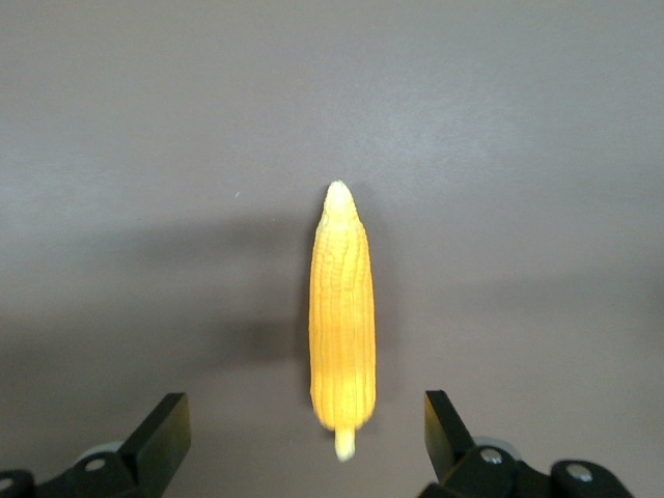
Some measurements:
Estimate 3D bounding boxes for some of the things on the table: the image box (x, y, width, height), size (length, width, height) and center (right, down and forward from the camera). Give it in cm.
yellow corn cob: [309, 181, 67, 280], [19.9, 4.5, 4.5], [0.8, 5.5, 29.2] cm

